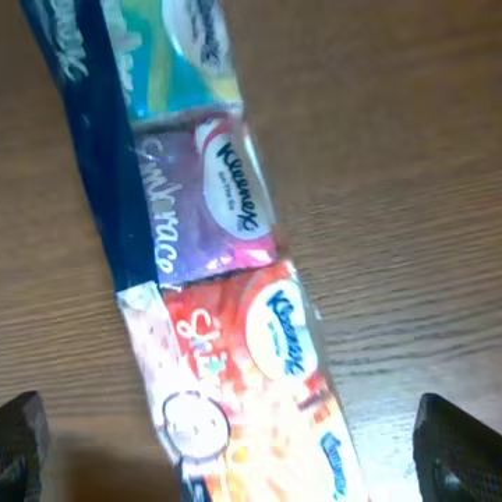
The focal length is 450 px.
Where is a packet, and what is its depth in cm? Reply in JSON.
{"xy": [169, 35], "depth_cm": 14.3}
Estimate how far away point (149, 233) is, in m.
0.152
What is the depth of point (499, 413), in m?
0.225
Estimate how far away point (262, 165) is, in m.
0.214
